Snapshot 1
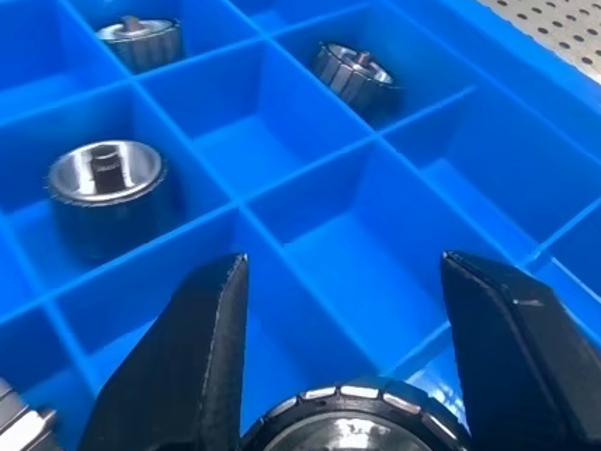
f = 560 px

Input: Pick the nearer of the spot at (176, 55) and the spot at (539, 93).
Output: spot at (539, 93)
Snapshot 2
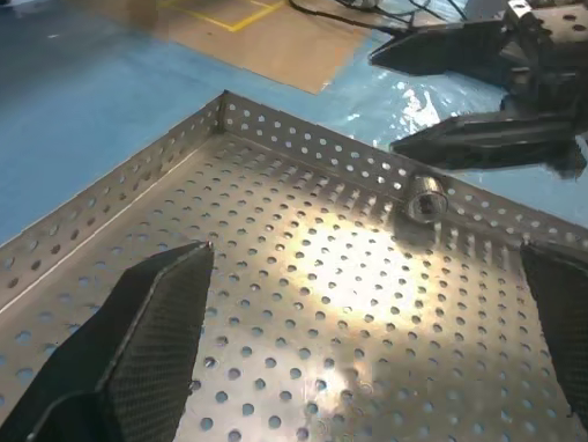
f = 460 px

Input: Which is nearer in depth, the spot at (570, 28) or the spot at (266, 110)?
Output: spot at (570, 28)
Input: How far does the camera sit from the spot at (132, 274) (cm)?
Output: 8.1
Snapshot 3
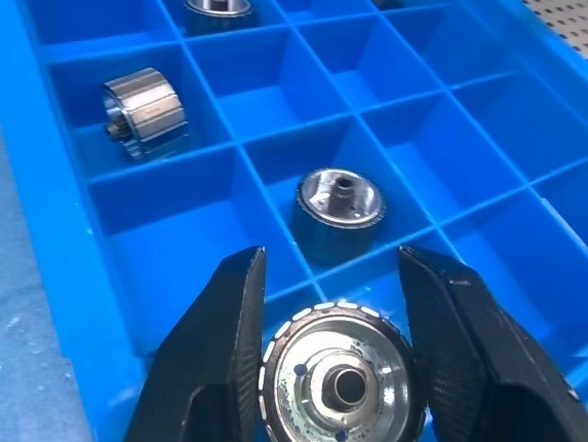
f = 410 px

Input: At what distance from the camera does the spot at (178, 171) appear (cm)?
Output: 14.6
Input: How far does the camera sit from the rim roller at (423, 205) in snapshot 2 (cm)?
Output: 36.3
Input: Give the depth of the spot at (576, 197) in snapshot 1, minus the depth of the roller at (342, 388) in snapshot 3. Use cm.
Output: 9.2
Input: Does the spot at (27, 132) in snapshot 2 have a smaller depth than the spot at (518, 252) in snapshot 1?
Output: No.
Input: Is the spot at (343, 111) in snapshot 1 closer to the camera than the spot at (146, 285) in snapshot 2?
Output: No.
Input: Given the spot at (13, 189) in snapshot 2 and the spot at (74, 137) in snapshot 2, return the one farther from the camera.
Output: spot at (74, 137) in snapshot 2
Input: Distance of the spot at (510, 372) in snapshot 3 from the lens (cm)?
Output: 6.2
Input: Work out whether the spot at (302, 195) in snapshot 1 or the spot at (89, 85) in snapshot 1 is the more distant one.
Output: spot at (89, 85) in snapshot 1
